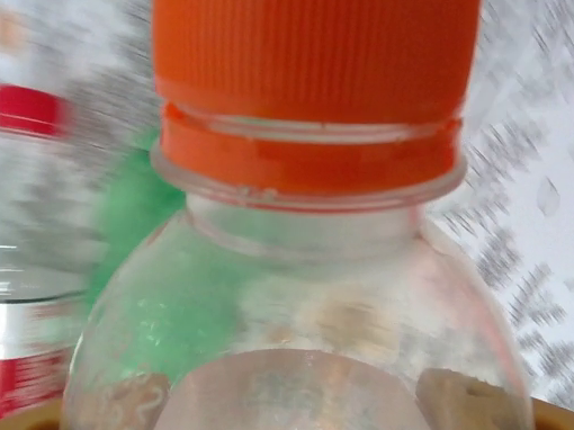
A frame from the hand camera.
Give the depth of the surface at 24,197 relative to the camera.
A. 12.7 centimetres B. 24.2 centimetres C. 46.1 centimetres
B

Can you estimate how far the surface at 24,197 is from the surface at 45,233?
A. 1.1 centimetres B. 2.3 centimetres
B

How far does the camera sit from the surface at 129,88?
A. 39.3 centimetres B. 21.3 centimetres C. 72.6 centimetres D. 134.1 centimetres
B

